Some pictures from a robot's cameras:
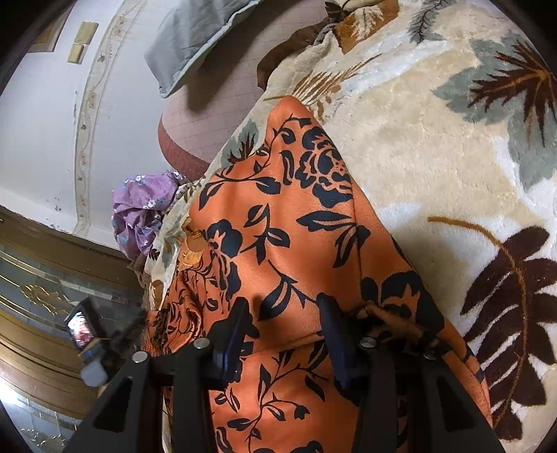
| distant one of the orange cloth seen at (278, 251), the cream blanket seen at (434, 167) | orange cloth |
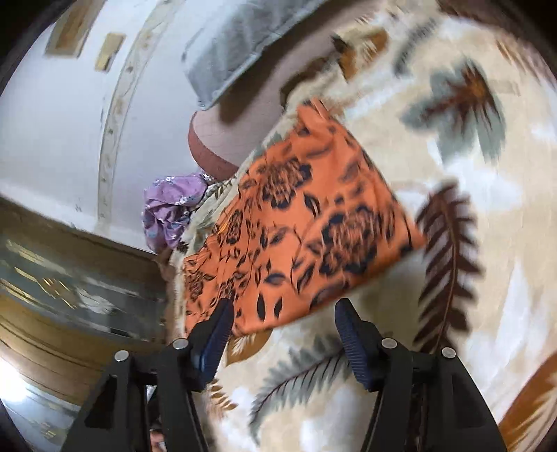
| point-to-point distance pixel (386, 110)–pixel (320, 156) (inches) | 3.6 |
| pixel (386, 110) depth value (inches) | 6.9 |
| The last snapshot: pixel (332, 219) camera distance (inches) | 7.5 |
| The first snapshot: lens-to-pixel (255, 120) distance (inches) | 11.4 |
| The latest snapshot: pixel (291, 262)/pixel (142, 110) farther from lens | pixel (142, 110) |
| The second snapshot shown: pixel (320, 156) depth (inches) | 8.6 |
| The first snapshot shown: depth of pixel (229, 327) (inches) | 3.6 |
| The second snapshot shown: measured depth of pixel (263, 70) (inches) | 13.6 |
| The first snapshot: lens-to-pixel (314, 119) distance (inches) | 5.9 |
